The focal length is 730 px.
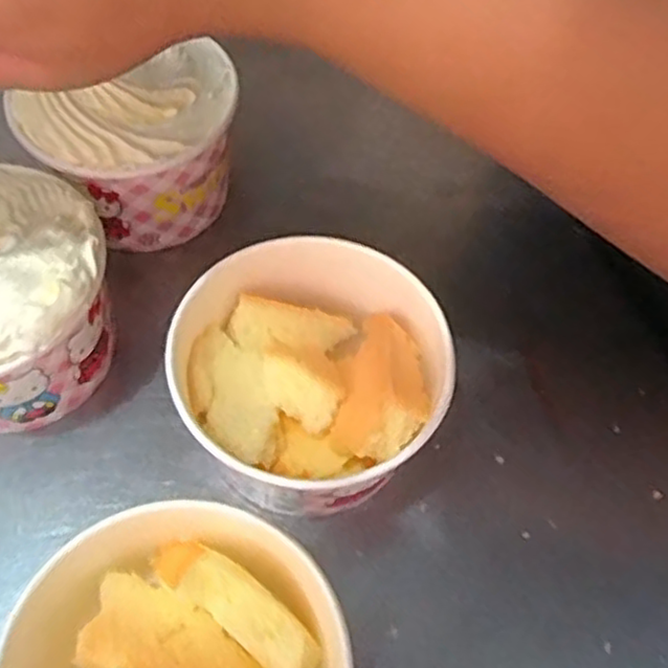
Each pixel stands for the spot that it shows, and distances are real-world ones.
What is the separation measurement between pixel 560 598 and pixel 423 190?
6.69 inches

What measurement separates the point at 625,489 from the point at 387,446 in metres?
0.094

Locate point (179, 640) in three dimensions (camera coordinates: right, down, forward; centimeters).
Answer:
(-4.0, 7.9, 18.2)

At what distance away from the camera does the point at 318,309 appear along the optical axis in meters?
0.244

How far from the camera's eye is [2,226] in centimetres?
22.3

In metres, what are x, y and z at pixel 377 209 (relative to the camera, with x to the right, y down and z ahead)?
(0.018, -0.053, 0.312)

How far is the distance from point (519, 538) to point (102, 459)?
5.61 inches

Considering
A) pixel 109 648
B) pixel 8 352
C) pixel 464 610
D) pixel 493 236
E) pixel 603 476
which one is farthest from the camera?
pixel 493 236

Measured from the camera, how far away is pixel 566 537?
0.779 ft

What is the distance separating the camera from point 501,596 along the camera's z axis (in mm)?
226

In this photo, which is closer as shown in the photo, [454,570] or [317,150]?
[454,570]

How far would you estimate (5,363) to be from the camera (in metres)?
0.202

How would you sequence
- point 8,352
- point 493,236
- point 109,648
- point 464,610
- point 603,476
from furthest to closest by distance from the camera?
point 493,236 > point 603,476 > point 464,610 > point 8,352 > point 109,648

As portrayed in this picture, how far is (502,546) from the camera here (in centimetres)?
23.4

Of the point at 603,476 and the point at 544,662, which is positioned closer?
the point at 544,662

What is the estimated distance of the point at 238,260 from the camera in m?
0.228

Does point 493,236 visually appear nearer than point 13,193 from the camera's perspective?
No

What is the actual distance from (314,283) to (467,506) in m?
0.090

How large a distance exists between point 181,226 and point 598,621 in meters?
0.201

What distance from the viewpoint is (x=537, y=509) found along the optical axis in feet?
0.792

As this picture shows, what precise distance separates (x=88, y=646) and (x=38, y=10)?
5.59 inches

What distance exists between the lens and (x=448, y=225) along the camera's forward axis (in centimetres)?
30.7

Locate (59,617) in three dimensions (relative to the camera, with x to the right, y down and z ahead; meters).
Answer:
(-0.071, 0.073, 0.181)
